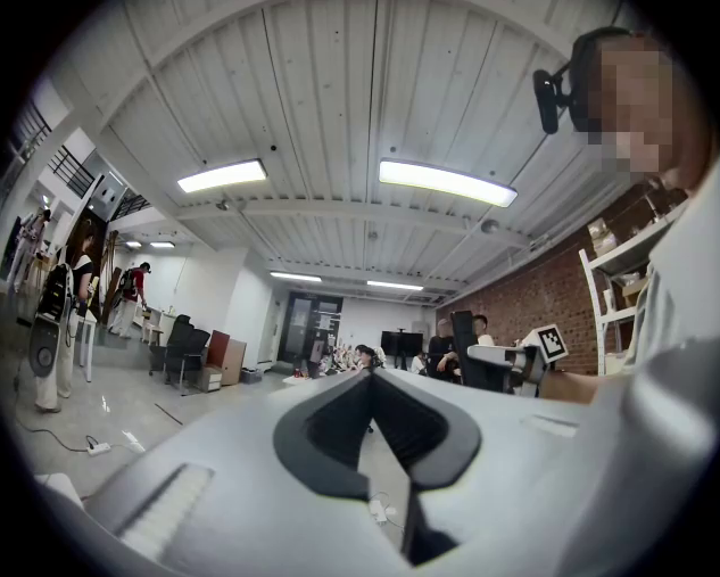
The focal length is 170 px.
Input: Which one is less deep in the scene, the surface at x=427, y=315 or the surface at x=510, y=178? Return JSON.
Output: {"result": "surface at x=510, y=178"}
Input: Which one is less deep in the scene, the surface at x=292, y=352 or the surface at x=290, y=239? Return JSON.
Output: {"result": "surface at x=290, y=239"}
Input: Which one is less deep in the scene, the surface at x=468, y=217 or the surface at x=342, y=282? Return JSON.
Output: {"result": "surface at x=468, y=217"}
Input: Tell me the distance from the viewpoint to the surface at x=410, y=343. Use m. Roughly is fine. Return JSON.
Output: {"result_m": 4.5}
